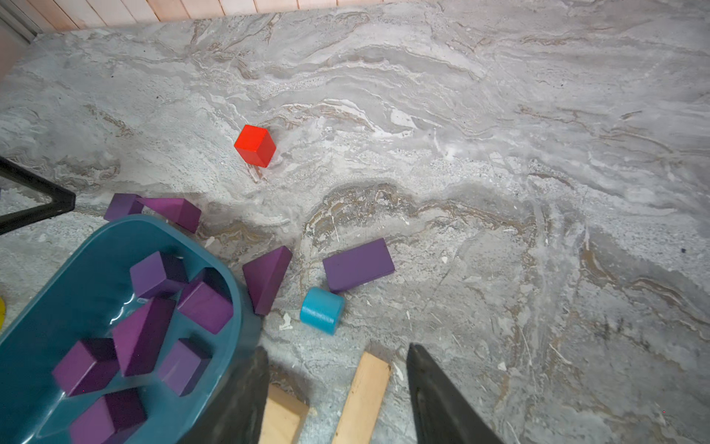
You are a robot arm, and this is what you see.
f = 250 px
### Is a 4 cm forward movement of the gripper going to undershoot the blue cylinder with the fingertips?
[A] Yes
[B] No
[A]

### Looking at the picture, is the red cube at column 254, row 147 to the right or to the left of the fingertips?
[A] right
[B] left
[B]

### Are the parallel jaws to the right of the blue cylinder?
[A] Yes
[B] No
[A]

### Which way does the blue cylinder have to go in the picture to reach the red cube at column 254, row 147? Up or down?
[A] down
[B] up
[B]

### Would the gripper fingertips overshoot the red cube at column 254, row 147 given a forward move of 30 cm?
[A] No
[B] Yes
[B]

